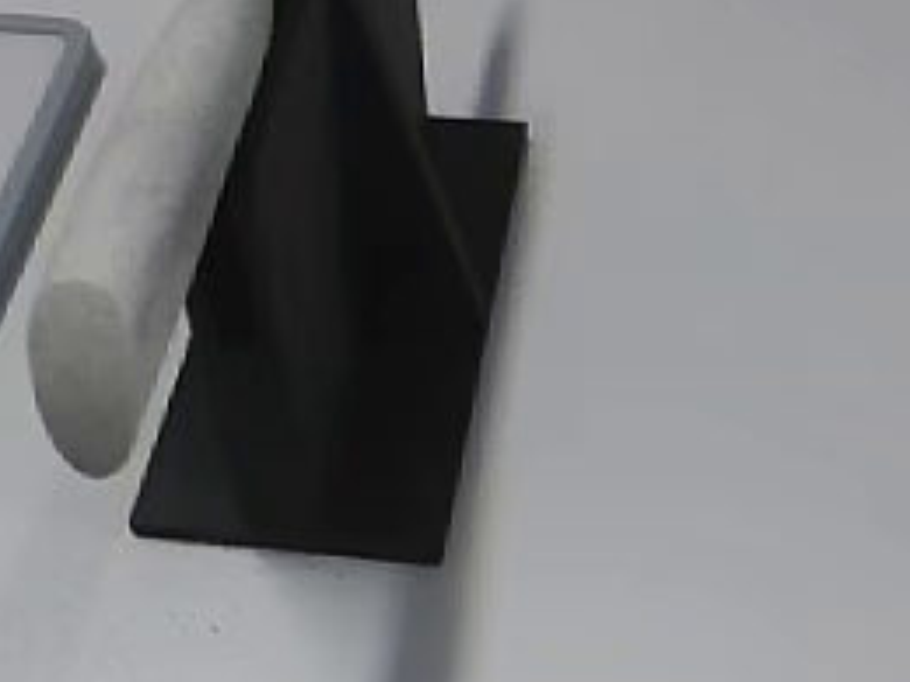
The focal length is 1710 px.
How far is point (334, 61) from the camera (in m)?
0.382
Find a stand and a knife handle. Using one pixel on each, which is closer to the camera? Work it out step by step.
Stand: pixel (348, 239), depth: about 41.6 cm
Knife handle: pixel (141, 204), depth: about 28.5 cm
Compare the depths: 28.5 < 41.6
Closer: knife handle
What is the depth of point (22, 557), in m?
0.423
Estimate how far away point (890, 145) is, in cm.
49.4
